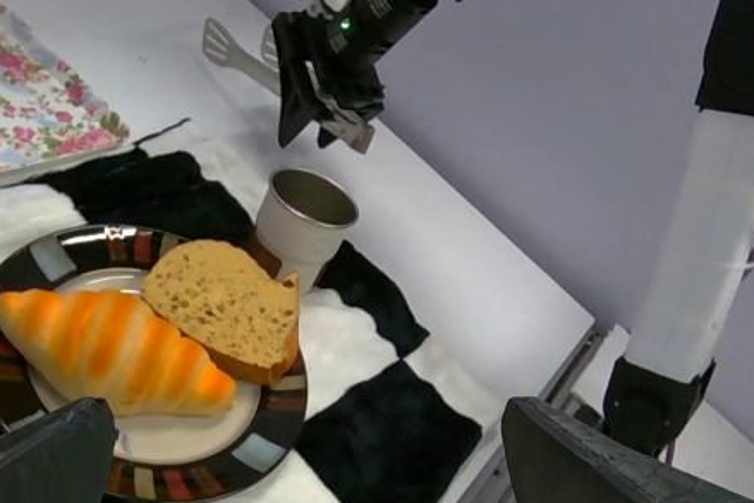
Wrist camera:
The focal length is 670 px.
Query: To drag the slice near column 206, row 285 across to the plate near column 172, row 460, does it go up or down in the image?
Result: Down.
Query: Imagine sliding the plate near column 172, row 460 to where the croissant near column 98, row 344 is: how far left/right, up/down and forward/back does it go, by the camera's axes?
Result: Left: 1.4 in, up: 2.9 in and back: 1.1 in.
Query: Please say whether the slice near column 206, row 285 is too wide for gripper fingers that open to 10 in. True or false?
Result: False.
Query: Which lateral direction should the slice near column 206, row 285 be displaced in so that it is horizontally centred in the frame, the camera remaining stationary?
Result: Right.
